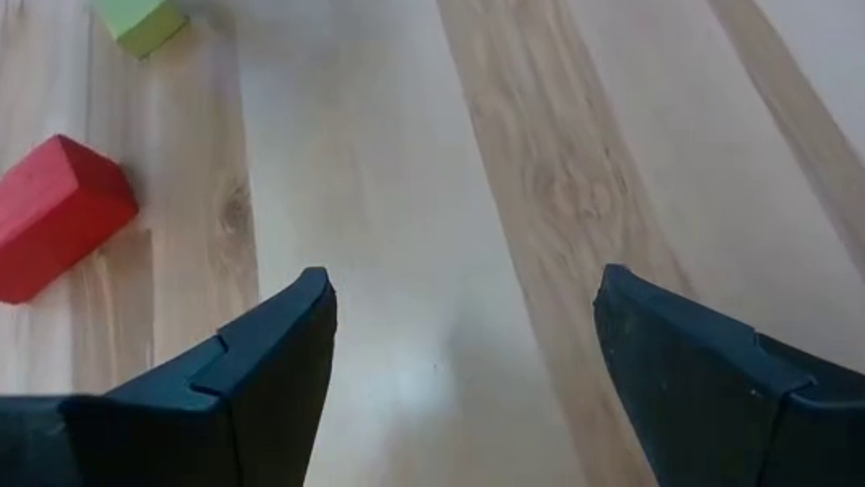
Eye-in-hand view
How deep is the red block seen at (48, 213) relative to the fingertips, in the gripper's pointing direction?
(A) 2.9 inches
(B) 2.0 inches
A
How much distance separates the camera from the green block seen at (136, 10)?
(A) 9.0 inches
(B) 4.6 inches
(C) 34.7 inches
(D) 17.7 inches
A
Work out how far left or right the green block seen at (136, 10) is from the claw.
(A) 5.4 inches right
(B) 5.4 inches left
B
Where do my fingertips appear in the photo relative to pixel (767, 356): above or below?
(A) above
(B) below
A
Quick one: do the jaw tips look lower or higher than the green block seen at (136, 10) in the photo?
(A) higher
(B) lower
B
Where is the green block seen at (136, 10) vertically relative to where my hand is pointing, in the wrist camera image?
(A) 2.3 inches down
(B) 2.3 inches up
B
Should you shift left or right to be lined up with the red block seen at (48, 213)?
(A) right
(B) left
B
